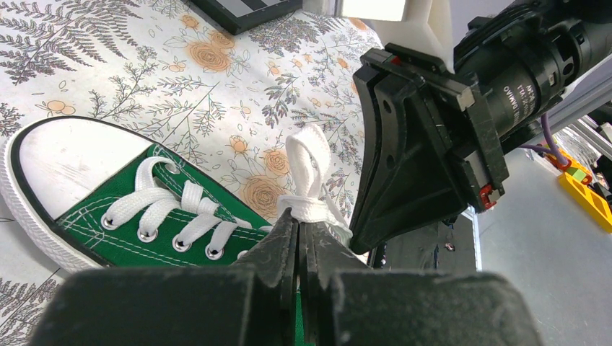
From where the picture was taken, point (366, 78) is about 16.9 centimeters away.
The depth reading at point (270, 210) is 25.9 centimeters.
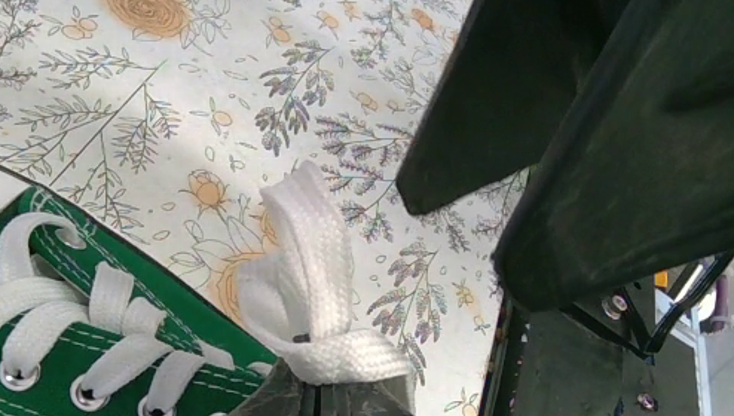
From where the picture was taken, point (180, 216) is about 26.3 centimeters away.
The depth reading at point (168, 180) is 27.0 centimeters.
